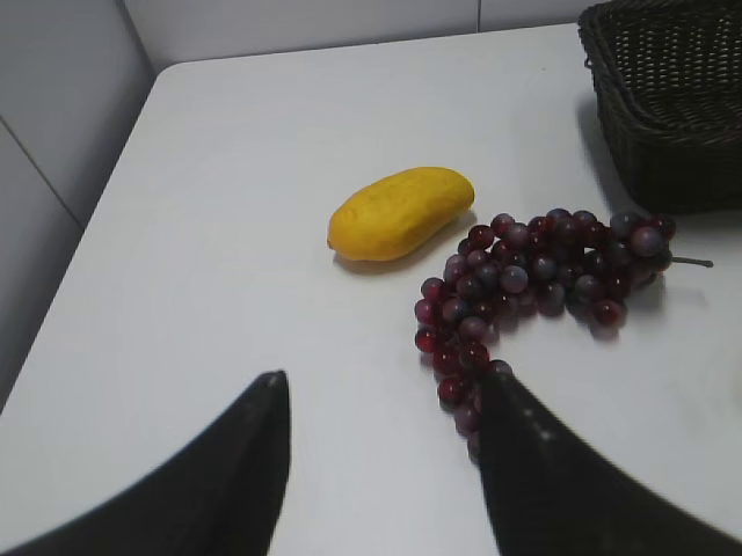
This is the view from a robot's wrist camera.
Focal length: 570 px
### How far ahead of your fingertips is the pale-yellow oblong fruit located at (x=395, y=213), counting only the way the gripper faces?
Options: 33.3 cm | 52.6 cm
33.3 cm

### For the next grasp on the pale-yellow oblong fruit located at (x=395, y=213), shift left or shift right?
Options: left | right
right

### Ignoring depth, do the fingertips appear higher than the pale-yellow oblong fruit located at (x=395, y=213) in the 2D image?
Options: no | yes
no

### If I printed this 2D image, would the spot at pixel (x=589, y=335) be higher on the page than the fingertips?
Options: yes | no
yes

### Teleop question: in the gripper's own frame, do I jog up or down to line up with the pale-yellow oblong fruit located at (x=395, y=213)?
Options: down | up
down

